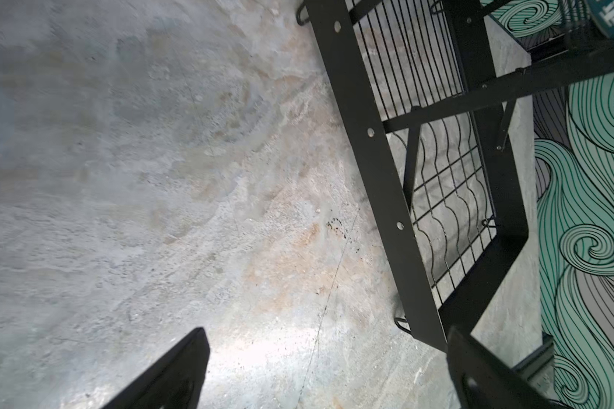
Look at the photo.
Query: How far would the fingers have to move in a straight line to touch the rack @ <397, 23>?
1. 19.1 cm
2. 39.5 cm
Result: 2. 39.5 cm
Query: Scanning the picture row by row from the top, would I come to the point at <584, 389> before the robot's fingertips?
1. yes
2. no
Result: 2. no
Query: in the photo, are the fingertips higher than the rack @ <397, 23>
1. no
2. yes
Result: 1. no
